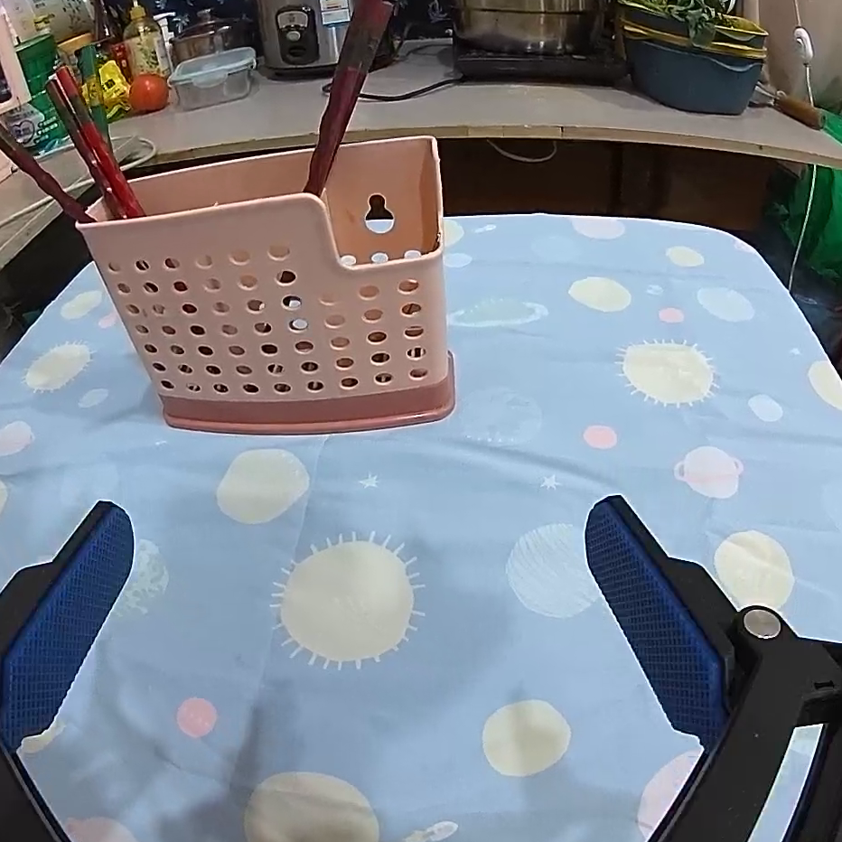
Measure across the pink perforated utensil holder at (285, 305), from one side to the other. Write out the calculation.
Actual size ≈ 16.1 cm
Edge pixels: (255, 157), (282, 433)
Apparent size = sqrt((282 - 255)^2 + (433 - 157)^2) = 277 px
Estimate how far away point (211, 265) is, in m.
0.262
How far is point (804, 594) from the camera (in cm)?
18.9
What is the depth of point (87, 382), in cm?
39.4
